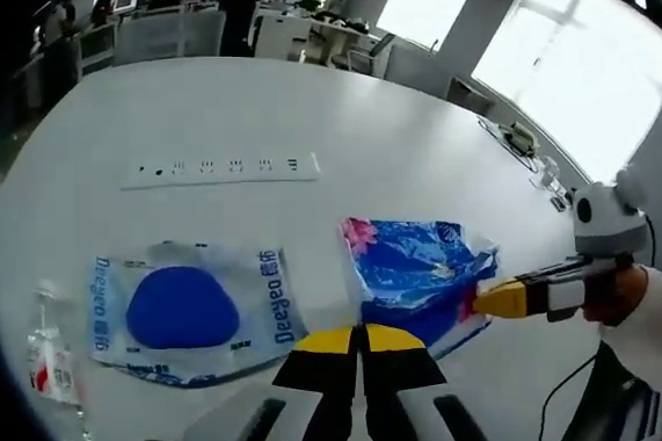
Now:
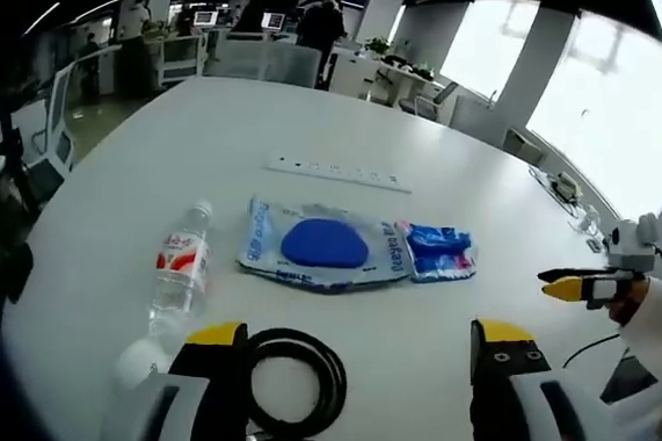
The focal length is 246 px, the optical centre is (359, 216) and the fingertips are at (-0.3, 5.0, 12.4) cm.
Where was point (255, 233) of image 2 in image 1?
[95, 313]
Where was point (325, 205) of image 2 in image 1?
[176, 242]
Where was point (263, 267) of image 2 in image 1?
[113, 360]
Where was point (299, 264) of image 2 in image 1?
[152, 347]
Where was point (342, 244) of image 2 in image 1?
[200, 305]
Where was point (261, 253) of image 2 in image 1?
[109, 338]
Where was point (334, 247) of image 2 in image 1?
[189, 313]
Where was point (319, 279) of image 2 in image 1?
[178, 368]
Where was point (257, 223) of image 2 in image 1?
[96, 296]
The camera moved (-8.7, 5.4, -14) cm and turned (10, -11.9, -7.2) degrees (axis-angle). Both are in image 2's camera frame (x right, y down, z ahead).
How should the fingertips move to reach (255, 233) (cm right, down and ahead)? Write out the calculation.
Match in image 1: (95, 313)
Lens distortion: too large to triangulate
Estimated depth ≈ 27.1 cm
Right of the camera ≈ -12.3 cm
Down from the camera ≈ 2.0 cm
Offset = (right, down, depth) - fingertips = (-12.3, 2.0, 27.1) - (-0.3, 5.0, 12.4) = (-12.0, -3.0, 14.7) cm
Would the fingertips close on that exact spot? no
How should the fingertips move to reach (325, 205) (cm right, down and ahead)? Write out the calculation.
Match in image 1: (176, 242)
Lens distortion: too large to triangulate
Estimated depth ≈ 35.0 cm
Right of the camera = (x - centre x) × depth / focal length = (325 - 359) × 35.0 / 246 = -4.8 cm
Down from the camera = (y - centre y) × depth / focal length = (205 - 216) × 35.0 / 246 = -1.6 cm
Offset = (right, down, depth) - fingertips = (-4.8, -1.6, 35.0) - (-0.3, 5.0, 12.4) = (-4.5, -6.6, 22.6) cm
Would the fingertips close on that exact spot? no
